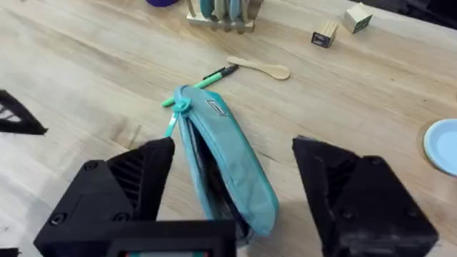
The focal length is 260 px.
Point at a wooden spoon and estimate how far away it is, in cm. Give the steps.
Pixel: (278, 71)
Edge pixels: (231, 56), (289, 75)
Apparent span = √((289 − 231)² + (75 − 56)²) = 61 px
True span ≈ 10.5 cm
Depth = focal length × true span ÷ apparent span = 260 × 10.5 ÷ 61 = 44.8 cm
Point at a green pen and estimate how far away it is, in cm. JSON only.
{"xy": [224, 71], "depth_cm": 44.2}
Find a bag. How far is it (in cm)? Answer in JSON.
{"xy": [235, 193], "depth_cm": 30.2}
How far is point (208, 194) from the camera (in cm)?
31.0
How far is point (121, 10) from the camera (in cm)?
53.2
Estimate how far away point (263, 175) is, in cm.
34.5
